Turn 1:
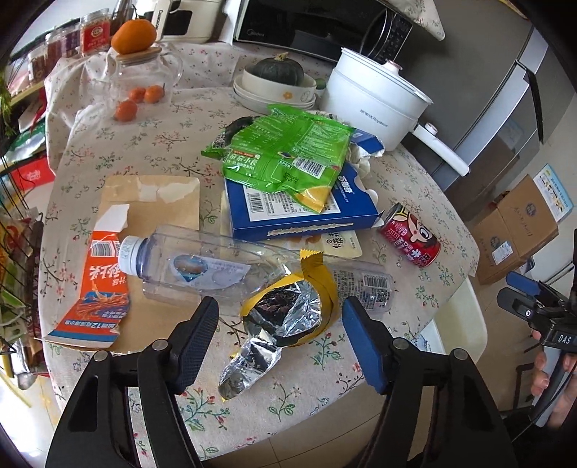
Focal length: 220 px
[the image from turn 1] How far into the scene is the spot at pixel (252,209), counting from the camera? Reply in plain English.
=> Roughly 20.5 cm from the viewpoint.
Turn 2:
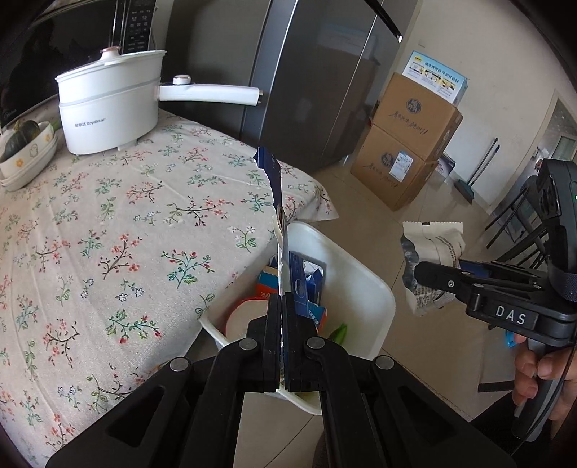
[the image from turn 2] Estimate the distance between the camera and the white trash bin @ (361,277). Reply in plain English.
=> About 33.7 cm.
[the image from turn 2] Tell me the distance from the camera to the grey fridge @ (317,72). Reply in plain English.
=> I'd estimate 47.9 cm.
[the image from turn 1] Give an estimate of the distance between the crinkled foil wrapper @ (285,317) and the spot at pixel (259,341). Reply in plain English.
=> Looks like 2.7 cm.
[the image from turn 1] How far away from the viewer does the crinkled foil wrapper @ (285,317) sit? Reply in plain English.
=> Its depth is about 10.9 cm.
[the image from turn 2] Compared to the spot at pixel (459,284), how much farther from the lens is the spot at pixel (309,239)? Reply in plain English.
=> About 25.4 cm.
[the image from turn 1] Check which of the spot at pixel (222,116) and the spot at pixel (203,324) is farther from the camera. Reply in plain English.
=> I think the spot at pixel (222,116).
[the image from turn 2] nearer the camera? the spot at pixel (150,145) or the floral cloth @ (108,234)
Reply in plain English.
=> Going with the floral cloth @ (108,234).
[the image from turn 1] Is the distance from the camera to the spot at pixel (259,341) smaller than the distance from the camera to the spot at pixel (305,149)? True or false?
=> true
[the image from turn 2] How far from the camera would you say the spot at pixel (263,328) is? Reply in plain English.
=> It's roughly 9.3 cm from the lens.
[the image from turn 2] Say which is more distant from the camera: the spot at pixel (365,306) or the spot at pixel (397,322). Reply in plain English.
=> Farther: the spot at pixel (397,322)
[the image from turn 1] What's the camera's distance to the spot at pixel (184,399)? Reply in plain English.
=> Somewhere near 13.1 cm.
